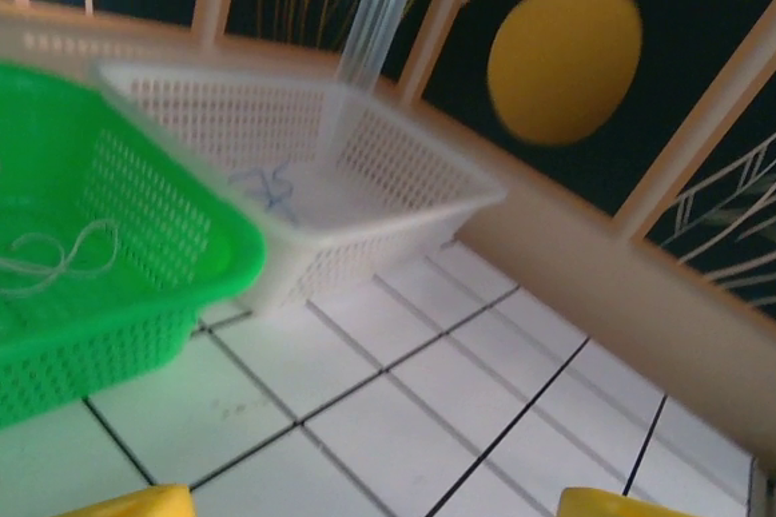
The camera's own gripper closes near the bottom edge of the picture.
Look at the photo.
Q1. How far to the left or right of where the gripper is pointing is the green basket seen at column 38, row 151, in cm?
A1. 24.6 cm to the left

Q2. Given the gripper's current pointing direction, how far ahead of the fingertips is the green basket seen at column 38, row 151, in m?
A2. 0.331 m

